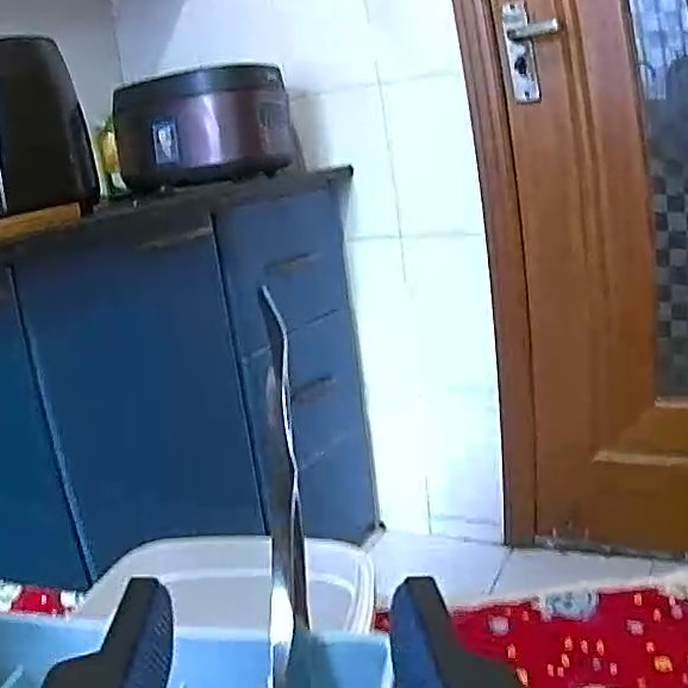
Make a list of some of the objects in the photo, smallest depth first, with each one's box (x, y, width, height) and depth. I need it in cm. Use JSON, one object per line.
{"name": "white plastic container", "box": [73, 537, 303, 96], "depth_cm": 36.3}
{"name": "blue wall cabinet", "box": [15, 214, 250, 361], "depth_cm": 95.1}
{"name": "dark rice cooker", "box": [112, 63, 184, 130], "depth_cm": 114.6}

